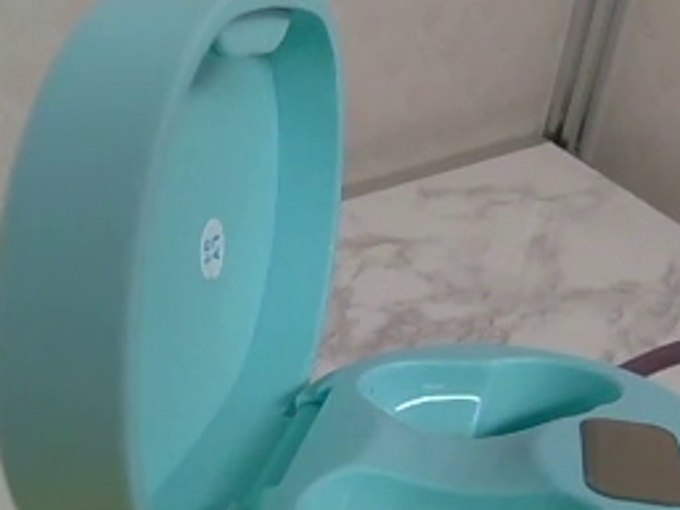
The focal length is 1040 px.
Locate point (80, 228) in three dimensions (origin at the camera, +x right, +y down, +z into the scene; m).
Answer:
(-0.016, -0.002, 0.070)

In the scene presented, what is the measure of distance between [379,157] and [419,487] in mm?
785

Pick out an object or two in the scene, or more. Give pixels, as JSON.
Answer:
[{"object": "lid", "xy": [157, 307]}]

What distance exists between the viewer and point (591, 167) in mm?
900

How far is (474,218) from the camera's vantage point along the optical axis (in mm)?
802

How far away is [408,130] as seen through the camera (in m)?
0.866

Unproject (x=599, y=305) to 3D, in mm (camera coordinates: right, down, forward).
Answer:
(185, 36, 724)

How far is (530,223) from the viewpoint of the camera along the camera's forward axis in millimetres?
805

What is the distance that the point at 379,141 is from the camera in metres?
0.851

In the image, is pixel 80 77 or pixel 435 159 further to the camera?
pixel 435 159

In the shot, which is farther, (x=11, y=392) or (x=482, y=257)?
(x=482, y=257)

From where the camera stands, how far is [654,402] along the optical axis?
0.099 m

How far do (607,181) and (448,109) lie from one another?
0.496 feet

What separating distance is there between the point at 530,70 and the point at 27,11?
47.1 cm

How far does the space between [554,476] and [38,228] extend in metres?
0.045

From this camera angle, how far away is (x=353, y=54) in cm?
77.8

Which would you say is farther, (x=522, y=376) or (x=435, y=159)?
(x=435, y=159)

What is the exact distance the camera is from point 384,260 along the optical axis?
0.737 meters
